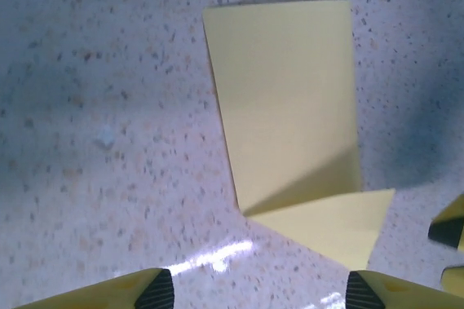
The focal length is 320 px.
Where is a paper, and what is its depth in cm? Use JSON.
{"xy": [292, 119], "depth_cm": 18.0}
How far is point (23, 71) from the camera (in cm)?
11.0
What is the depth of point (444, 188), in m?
0.295
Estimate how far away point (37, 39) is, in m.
0.111
